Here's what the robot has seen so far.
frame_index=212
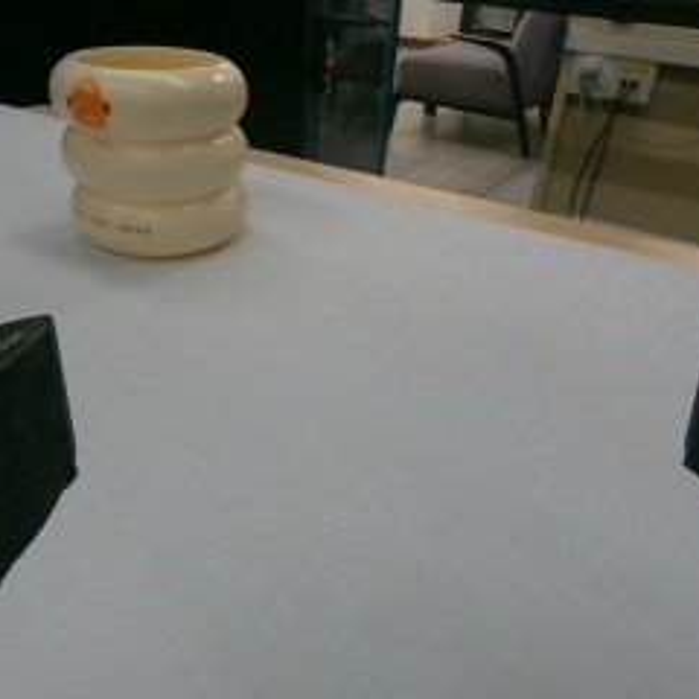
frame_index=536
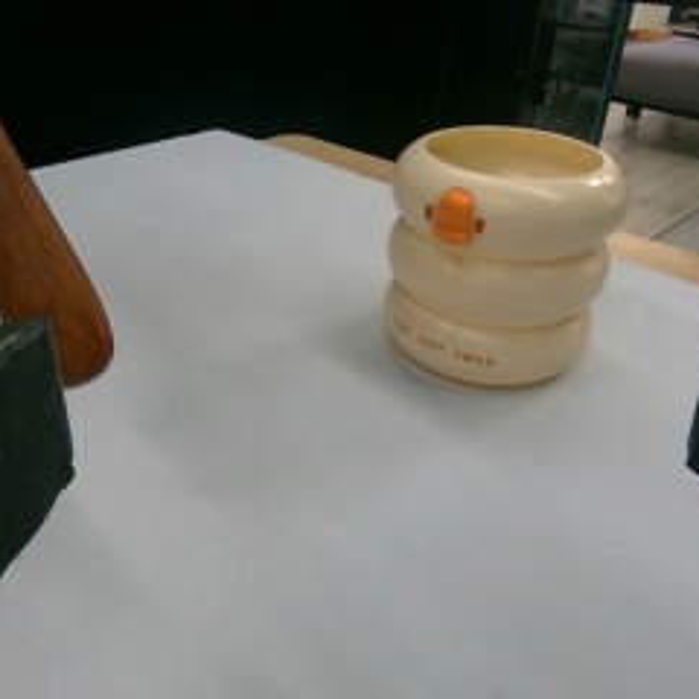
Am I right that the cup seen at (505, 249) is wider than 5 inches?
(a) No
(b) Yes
(a)
